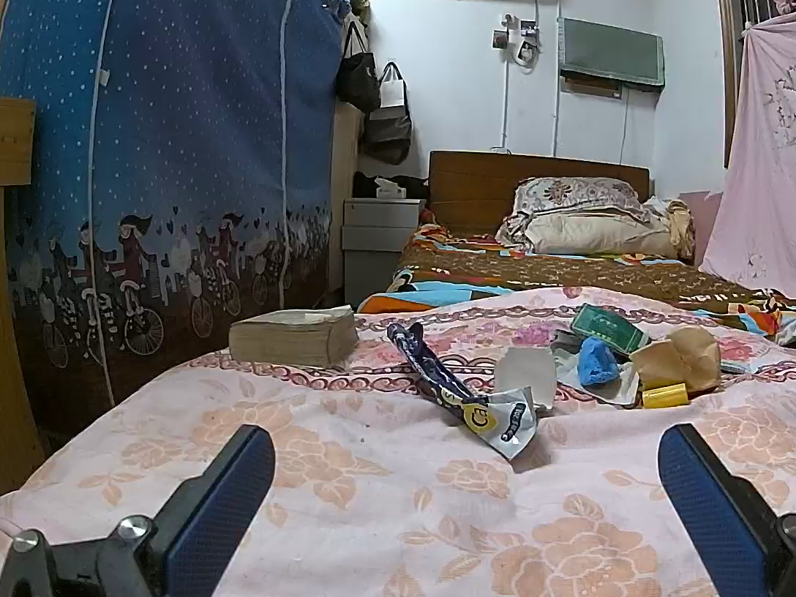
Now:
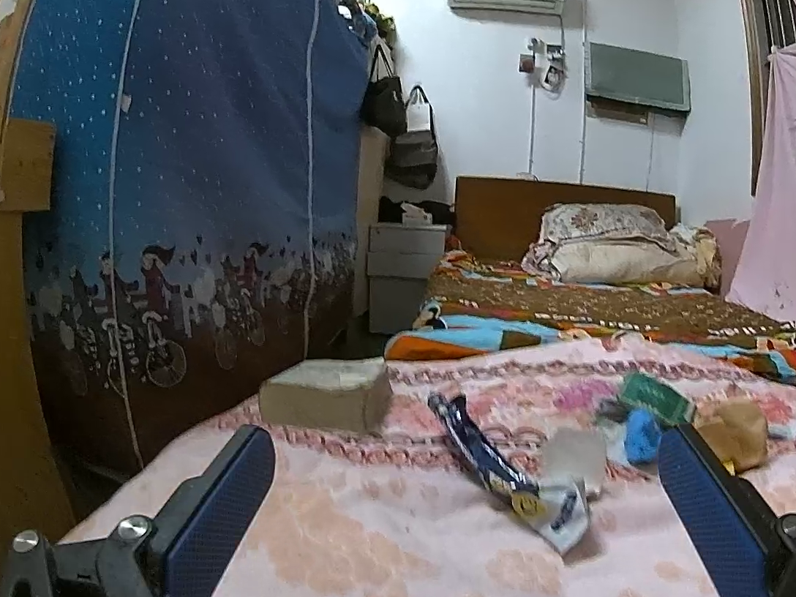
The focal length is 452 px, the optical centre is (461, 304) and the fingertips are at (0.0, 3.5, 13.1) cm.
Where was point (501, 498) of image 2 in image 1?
[453, 411]
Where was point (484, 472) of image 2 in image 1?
[437, 388]
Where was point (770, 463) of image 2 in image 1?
[725, 388]
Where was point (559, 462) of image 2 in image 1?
[509, 379]
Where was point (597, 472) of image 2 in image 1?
[548, 392]
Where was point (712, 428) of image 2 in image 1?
[660, 347]
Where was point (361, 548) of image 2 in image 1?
[315, 454]
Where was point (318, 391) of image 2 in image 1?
[283, 326]
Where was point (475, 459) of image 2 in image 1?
[430, 378]
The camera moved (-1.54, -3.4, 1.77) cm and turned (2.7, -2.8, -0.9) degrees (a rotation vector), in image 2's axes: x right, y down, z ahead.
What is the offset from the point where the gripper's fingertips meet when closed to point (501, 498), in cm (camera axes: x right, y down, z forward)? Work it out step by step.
Same point in image 1: (453, 411)
Lens distortion: too large to triangulate
Estimated depth ≈ 24.1 cm
Right of the camera ≈ 2.3 cm
Down from the camera ≈ 11.1 cm
Offset = (right, down, depth) - fingertips = (2.3, 11.1, 24.1) - (0.0, 3.5, 13.1) = (2.3, 7.6, 11.0) cm
Between the fingers? no
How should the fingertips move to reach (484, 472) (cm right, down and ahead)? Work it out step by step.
Same point in image 1: (437, 388)
Lens distortion: too large to triangulate
Estimated depth ≈ 24.1 cm
Right of the camera ≈ 1.3 cm
Down from the camera ≈ 9.5 cm
Offset = (right, down, depth) - fingertips = (1.3, 9.5, 24.1) - (0.0, 3.5, 13.1) = (1.3, 6.0, 11.0) cm
Between the fingers? no
